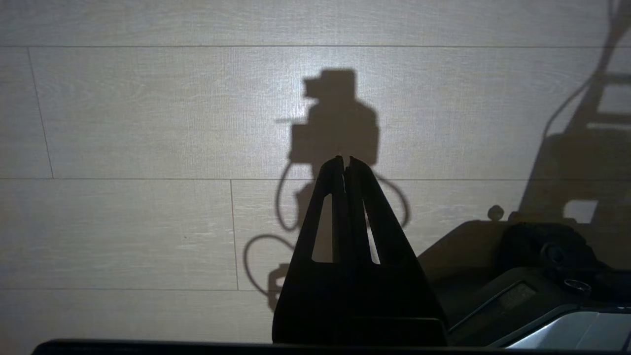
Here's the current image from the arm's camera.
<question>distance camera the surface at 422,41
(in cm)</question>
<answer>The surface at 422,41 sits about 45.3 cm away.</answer>
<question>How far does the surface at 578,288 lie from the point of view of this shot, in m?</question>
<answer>Roughly 0.319 m from the viewpoint.</answer>
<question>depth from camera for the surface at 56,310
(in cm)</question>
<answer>56.3 cm from the camera.</answer>
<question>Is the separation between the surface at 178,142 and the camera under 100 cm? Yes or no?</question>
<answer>Yes</answer>
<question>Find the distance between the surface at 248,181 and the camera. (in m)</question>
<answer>The depth is 0.502 m.</answer>
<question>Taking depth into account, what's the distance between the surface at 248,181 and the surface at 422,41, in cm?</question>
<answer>It comes to 32.9 cm.</answer>
